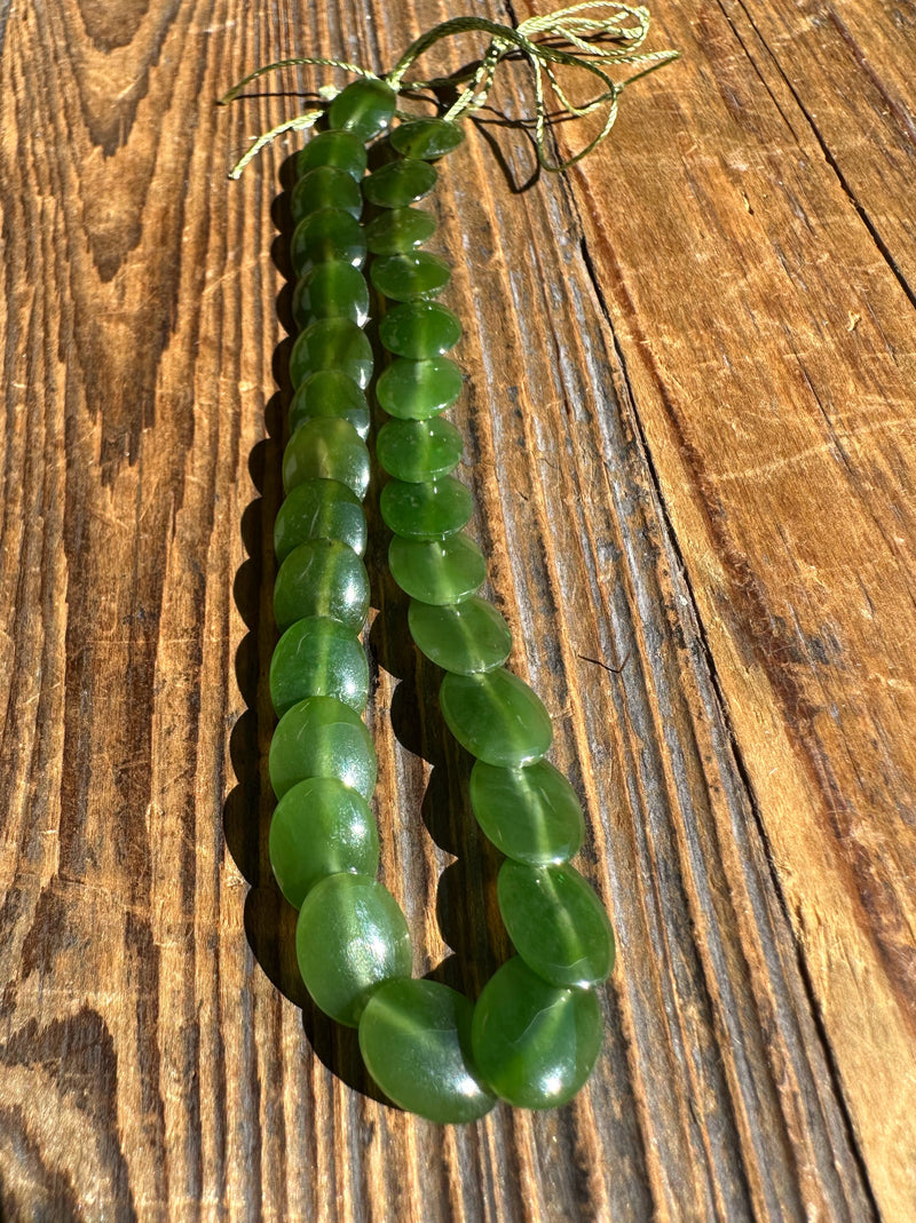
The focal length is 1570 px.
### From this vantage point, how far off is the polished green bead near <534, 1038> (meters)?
0.195 meters

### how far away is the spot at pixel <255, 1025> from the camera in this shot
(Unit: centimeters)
20.8 centimeters

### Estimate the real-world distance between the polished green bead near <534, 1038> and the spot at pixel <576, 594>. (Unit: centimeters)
7.9 centimeters

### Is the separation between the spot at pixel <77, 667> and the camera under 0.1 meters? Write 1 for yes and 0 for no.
0

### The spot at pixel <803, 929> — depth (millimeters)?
215 millimeters

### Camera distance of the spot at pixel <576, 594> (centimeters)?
25.0 centimeters

